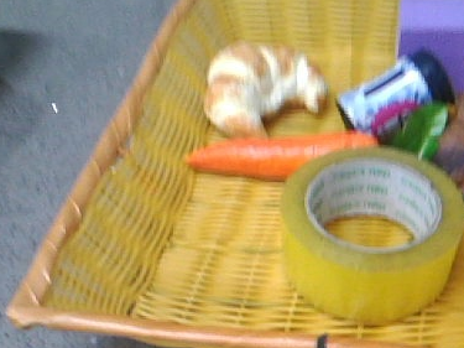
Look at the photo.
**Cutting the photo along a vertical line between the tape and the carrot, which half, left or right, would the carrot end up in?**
left

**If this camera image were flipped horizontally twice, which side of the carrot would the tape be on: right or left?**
right

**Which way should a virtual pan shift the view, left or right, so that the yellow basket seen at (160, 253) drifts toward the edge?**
right

